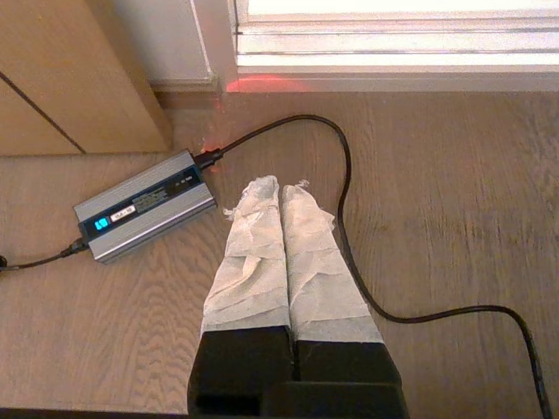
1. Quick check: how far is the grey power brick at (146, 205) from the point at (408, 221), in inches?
approximately 17.7 inches
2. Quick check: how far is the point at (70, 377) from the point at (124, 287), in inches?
approximately 6.7 inches
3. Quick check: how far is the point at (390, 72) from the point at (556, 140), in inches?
approximately 12.5 inches
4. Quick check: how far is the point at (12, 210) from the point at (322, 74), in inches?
approximately 24.7 inches
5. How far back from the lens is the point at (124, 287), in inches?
approximately 26.8 inches
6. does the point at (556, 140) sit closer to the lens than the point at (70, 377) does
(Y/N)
N
